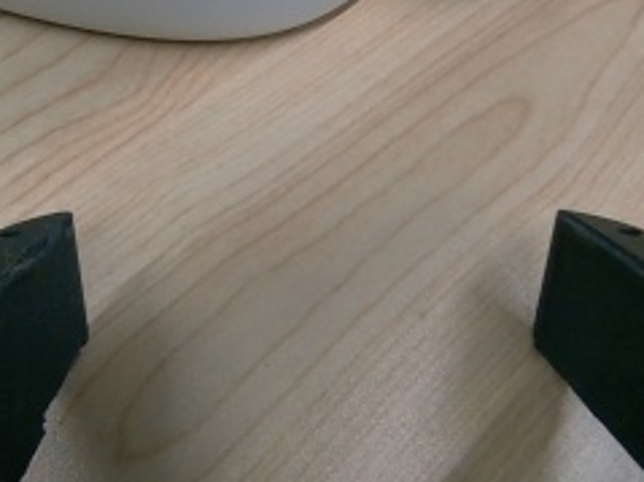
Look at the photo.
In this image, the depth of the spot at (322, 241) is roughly 11.0 cm.
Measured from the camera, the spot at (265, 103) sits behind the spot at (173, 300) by 2.2 cm.
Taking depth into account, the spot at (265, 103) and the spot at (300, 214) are 2.8 cm apart.
